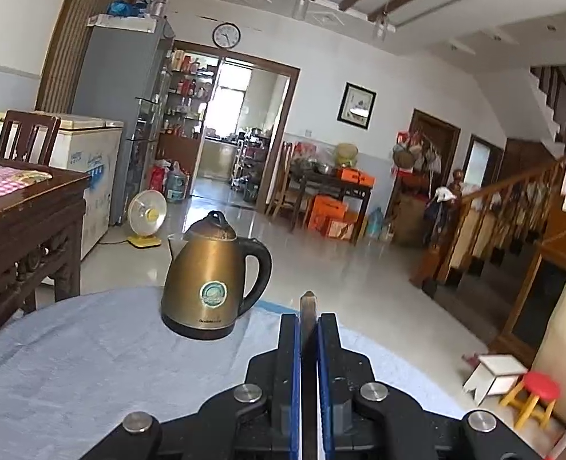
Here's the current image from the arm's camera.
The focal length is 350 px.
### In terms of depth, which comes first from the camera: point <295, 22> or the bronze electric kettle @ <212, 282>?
the bronze electric kettle @ <212, 282>

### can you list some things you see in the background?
a wall clock, fridge, fan, framed picture, staircase and stools

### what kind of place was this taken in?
it's inside a home, in a big room with a shiny tiled floor and a staircase on the right.

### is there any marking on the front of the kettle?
yes, there's a round greenish sticker on its body.

